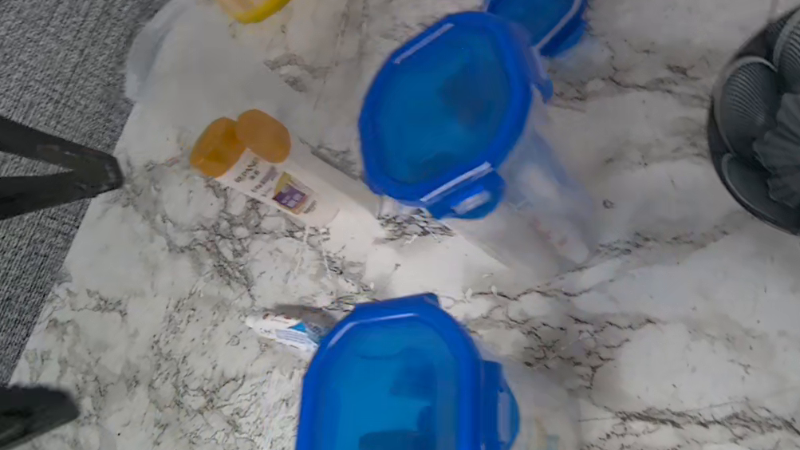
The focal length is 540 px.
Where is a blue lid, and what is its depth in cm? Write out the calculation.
Position in the image: (448, 97)
Opposite edges: (405, 203), (495, 16)
Span in pixels = sqrt((495 - 405)^2 + (203 - 16)^2) = 208 px
Actual span ≈ 8.4 cm
Distance from the camera = focal length * actual span / span in pixels = 540 * 8.4 / 208 = 21.8 cm
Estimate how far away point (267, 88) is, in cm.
56.8
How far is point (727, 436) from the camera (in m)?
0.270
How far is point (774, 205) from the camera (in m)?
0.263
